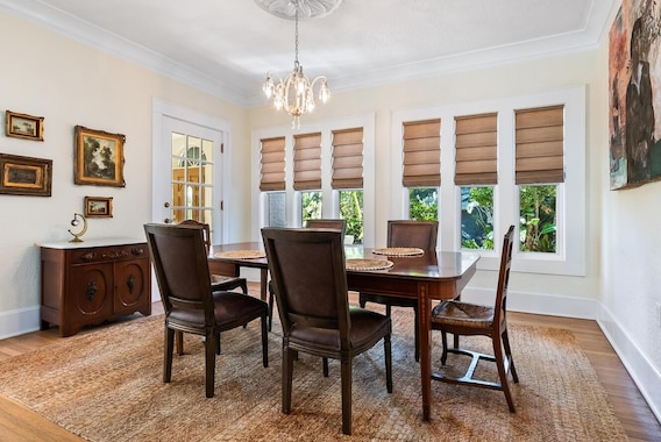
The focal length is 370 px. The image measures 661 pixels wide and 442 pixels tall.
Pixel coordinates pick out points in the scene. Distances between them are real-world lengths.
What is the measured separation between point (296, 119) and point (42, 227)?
2394 mm

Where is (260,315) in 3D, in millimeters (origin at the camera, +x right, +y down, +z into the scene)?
(-448, 609, 2400)

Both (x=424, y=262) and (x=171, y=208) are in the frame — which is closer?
(x=424, y=262)

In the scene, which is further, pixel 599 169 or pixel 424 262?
pixel 599 169

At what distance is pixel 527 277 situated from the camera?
3.77 metres

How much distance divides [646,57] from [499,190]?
6.42 ft

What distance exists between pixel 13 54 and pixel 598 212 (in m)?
5.23

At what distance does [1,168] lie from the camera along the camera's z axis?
303 centimetres

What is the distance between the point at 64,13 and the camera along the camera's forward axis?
3.32 m

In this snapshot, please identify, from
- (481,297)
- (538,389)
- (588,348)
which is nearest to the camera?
(538,389)

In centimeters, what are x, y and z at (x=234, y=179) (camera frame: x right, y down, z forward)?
(-134, -58, 529)

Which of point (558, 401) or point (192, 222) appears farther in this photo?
point (192, 222)

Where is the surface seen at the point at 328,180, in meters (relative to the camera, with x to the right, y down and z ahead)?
(-0.02, -0.52, 4.86)

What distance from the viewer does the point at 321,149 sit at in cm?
490

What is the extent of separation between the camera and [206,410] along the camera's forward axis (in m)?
1.93

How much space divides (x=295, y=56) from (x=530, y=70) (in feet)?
8.08

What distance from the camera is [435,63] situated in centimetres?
414

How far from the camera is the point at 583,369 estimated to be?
234 cm

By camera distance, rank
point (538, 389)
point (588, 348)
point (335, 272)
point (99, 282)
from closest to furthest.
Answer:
point (335, 272)
point (538, 389)
point (588, 348)
point (99, 282)

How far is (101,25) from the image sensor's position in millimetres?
3519

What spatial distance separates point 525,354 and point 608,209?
59.7 inches

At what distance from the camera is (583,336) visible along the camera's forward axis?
117 inches

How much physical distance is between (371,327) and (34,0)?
369 cm
